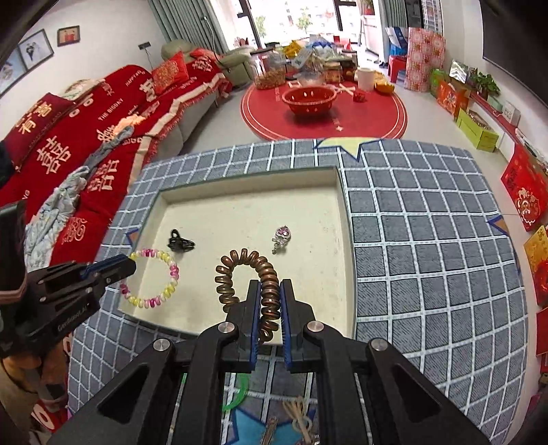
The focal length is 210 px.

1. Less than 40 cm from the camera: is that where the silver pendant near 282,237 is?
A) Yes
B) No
A)
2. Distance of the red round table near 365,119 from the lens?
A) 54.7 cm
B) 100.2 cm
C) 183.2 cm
A)
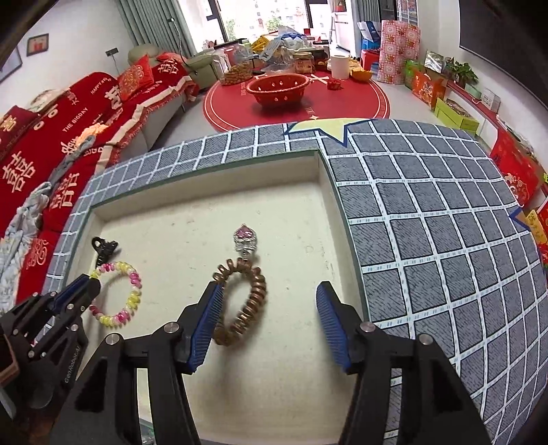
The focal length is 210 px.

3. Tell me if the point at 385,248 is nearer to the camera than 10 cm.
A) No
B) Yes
A)
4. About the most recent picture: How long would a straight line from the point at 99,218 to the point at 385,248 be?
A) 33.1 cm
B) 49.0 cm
A)
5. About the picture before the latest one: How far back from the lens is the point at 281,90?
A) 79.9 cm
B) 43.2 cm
A)
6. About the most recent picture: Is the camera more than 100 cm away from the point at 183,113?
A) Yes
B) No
A)
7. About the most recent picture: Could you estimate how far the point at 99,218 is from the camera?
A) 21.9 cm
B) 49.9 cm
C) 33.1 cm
A)
